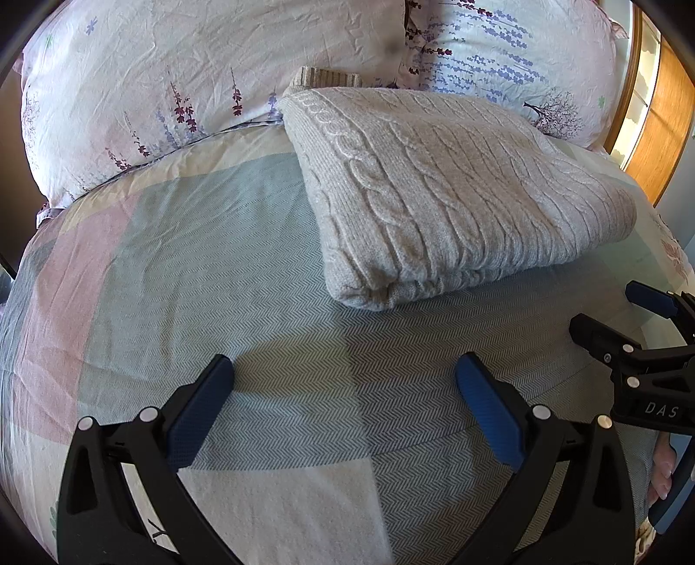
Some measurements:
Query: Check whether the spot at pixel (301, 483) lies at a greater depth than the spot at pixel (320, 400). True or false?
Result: False.
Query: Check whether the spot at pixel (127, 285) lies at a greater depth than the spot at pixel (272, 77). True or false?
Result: False.
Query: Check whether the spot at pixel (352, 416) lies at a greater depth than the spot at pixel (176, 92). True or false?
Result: False.
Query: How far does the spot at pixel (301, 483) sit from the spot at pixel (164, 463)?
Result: 6.1 centimeters.
